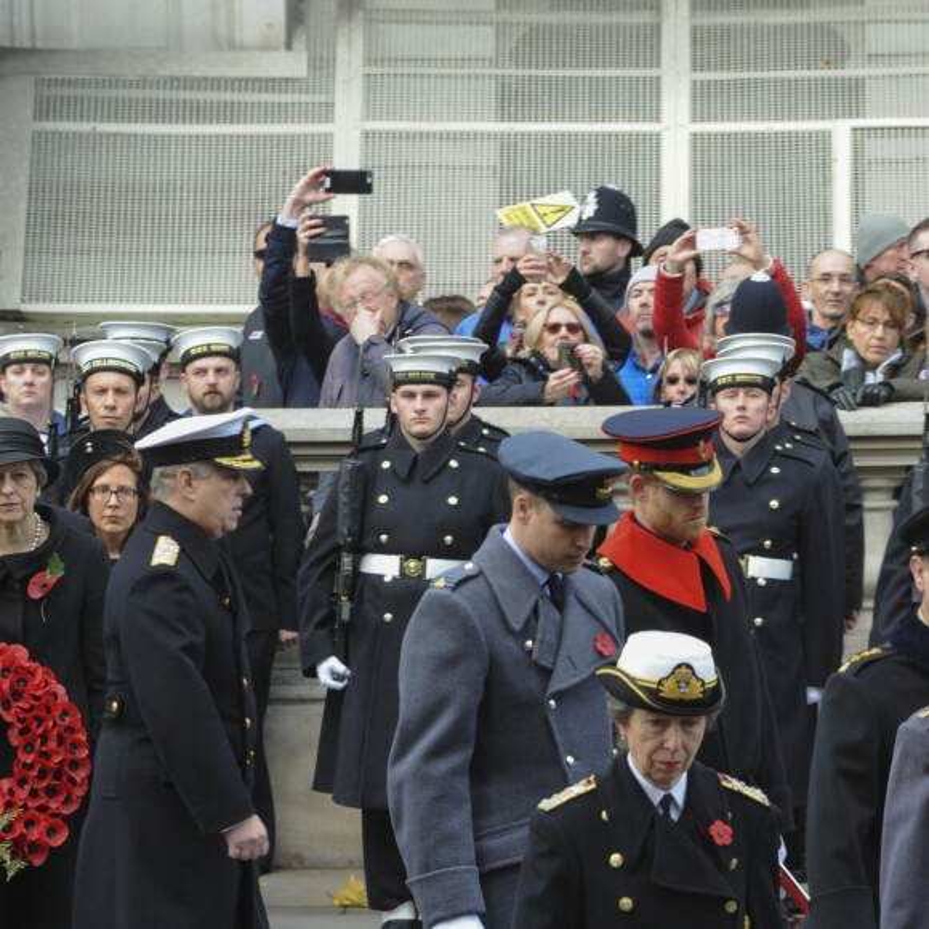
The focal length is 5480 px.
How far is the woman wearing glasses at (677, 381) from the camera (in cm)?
2092.2
